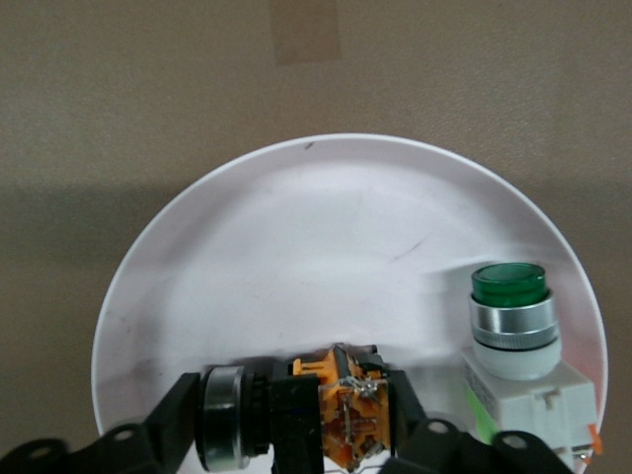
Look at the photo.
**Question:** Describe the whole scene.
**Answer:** A round, pale plate with a few faint marks lies on a plain brown surface that has a strip of brown tape near the top. On the right of the plate stands a switch with a green cap, a silver collar and a white body. At the bottom, black gripper fingers are closed around a part with an orange body and a black and silver end.

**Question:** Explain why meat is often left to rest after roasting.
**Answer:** Resting lets the juices settle back through the meat, so less runs out when it is carved.

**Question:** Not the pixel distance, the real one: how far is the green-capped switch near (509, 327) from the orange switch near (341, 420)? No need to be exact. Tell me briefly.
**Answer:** I get 6cm.

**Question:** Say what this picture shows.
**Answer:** A black gripper holds an orange and black part with a silver ring over a round white plate, which also has a green-capped push-button switch on it.

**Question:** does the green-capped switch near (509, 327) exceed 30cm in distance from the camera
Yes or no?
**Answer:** No.

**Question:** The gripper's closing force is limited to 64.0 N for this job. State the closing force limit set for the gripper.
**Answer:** 64.0 N

